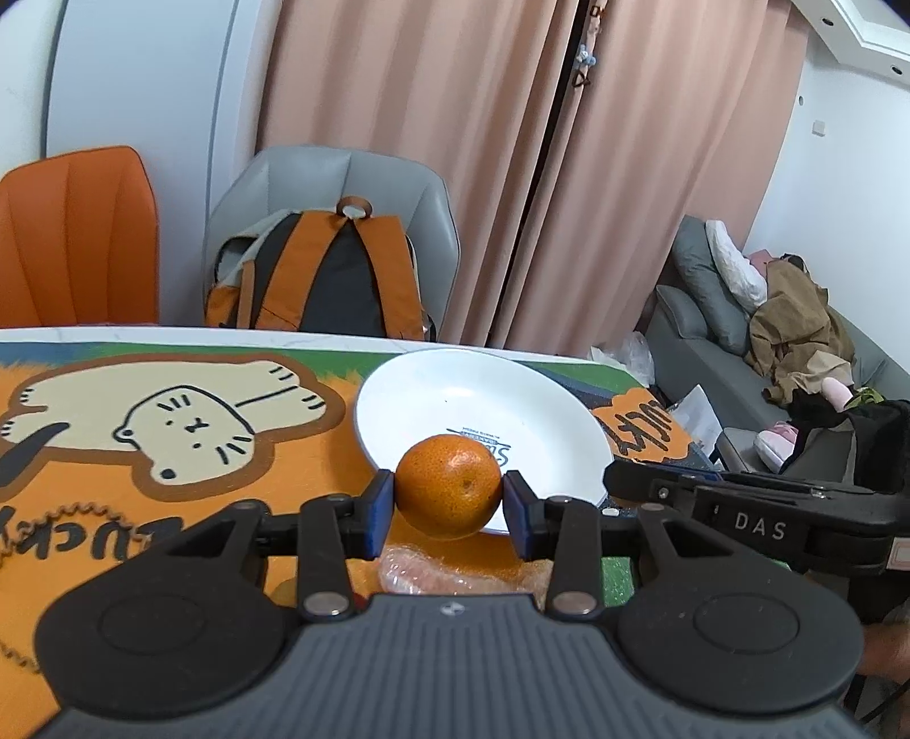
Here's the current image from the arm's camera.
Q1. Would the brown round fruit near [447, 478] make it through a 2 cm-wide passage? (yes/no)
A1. No

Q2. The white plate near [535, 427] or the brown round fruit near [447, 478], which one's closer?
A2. The brown round fruit

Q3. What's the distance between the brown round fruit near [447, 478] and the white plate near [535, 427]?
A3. 26.4 cm

